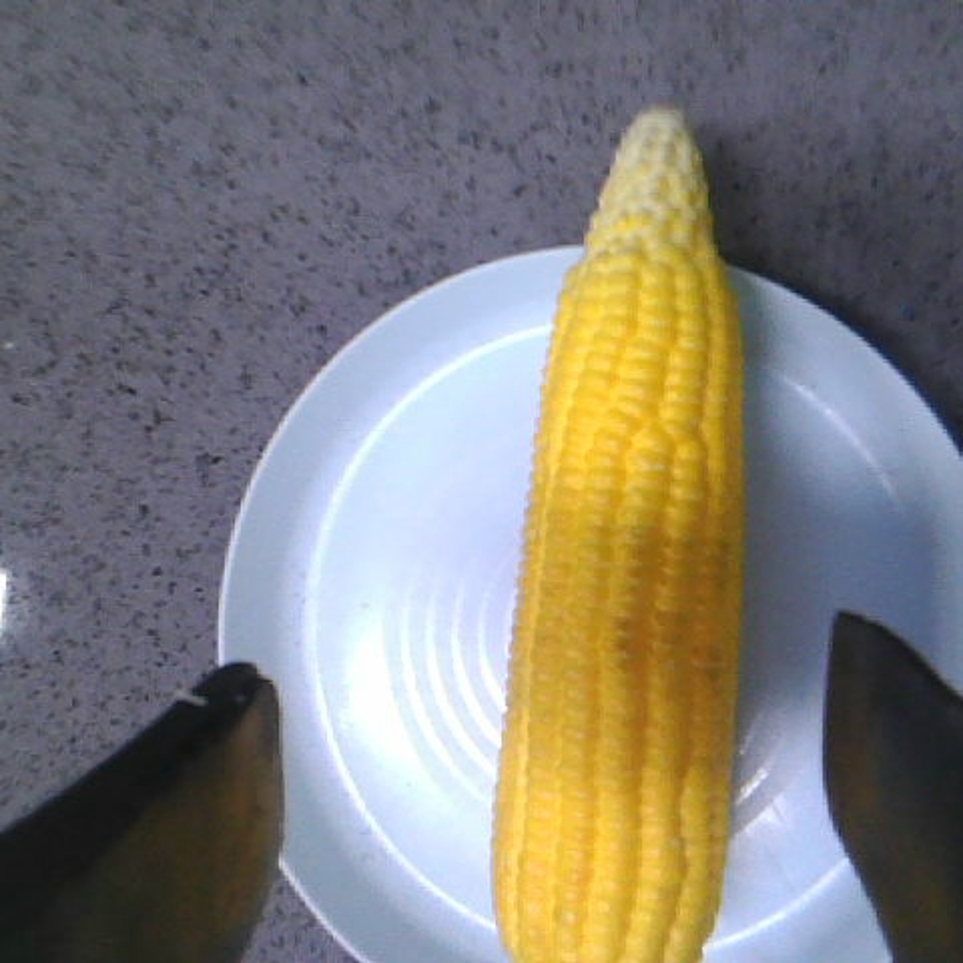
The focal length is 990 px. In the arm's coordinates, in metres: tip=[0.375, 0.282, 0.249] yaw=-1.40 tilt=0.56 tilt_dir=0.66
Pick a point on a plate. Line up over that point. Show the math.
Plate: at (374, 550)
Going straight down, the gripper lands at: (679, 668)
Gap right in the image ≈ -0.086 m
Gap up in the image ≈ 0.027 m
Image right, in the arm's axes = (cos(yaw), sin(yaw)) = (cos(-1.40), sin(-1.40)) = (0.170, -0.985)
Image up, in the arm's axes = (-sin(yaw), cos(yaw)) = (0.985, 0.170)
Move = gap right * image right + gap up * image up = -0.086 * (0.170, -0.985) + 0.027 * (0.985, 0.170) = (0.012, 0.089) m
Target = tip + move = (0.375, 0.282) + (0.012, 0.089) = (0.387, 0.371) m
Distance to move = sqrt(0.012^2 + 0.089^2) = 0.090 m
Lined up to begin with (within 0.02 m)? 0.090 >= 0.02, so no
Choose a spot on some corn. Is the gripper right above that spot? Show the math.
Corn: at (610, 837)
Going straight down, the gripper lands at: (679, 668)
Gap right in the image ≈ -0.014 m
Gap up in the image ≈ -0.031 m
Image right, in the arm's axes = (cos(yaw), sin(yaw)) = (cos(-1.40), sin(-1.40)) = (0.170, -0.985)
Image up, in the arm's axes = (-sin(yaw), cos(yaw)) = (0.985, 0.170)
Move = gap right * image right + gap up * image up = -0.014 * (0.170, -0.985) + (-0.031) * (0.985, 0.170) = (-0.033, 0.009) m
Target = tip + move = (0.375, 0.282) + (-0.033, 0.009) = (0.342, 0.291) m
Distance to move = sqrt((-0.033)^2 + 0.009^2) = 0.034 m
Lined up (within 0.02 m)? 0.034 >= 0.02, so no
